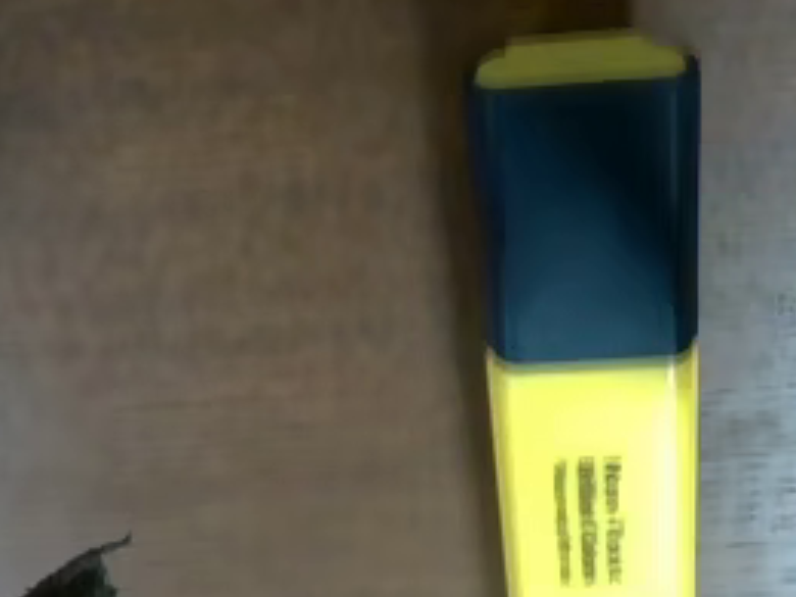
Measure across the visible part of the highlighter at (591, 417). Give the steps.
Actual span ≈ 2.4 cm
Edge pixels: (491, 417), (696, 417)
Span in the image = 696 − 491 = 205 px
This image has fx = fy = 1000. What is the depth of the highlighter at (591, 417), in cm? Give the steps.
Distance from the camera = focal length × actual span / span in the image = 1000 × 2.4 / 205 = 11.7 cm
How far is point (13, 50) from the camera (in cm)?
11.8
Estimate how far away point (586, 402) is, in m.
0.12
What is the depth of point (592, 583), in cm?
12.9
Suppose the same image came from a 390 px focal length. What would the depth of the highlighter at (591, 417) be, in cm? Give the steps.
Distance from the camera = focal length × actual span / span in the image = 390 × 2.4 / 205 = 4.6 cm
